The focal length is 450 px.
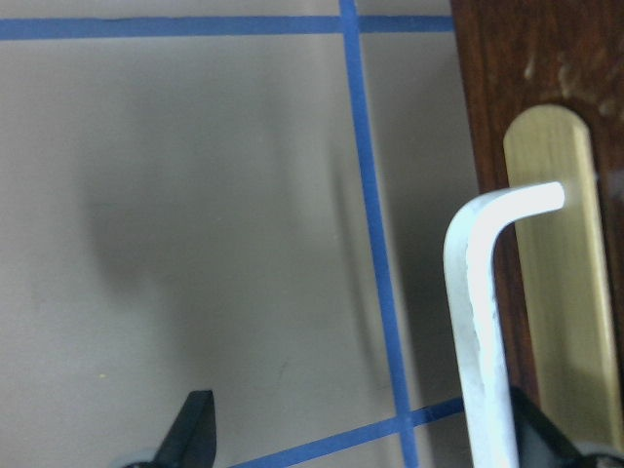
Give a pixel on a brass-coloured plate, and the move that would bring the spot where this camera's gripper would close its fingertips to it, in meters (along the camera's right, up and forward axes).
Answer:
[560,292], offset (0.064, 0.040, -0.020)

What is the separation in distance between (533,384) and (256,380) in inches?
5.76

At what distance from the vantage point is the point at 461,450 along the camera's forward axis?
0.293 m

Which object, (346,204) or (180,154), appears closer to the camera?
(180,154)

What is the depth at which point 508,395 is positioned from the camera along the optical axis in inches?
5.11

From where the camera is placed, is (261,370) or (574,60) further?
(261,370)

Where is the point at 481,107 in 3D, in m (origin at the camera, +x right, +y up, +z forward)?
(0.060, 0.046, 0.164)

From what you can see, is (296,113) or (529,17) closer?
(529,17)

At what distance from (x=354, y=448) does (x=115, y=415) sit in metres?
0.136

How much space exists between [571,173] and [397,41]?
0.571ft

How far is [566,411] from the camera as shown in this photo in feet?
0.476

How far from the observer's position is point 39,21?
0.215 m

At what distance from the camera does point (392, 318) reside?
276mm

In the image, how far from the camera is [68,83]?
0.721 ft

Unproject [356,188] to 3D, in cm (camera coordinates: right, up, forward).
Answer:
(2.5, 2.8, 26.7)

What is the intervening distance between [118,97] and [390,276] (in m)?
0.179

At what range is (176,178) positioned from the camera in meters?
0.236

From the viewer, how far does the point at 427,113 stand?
0.280 meters
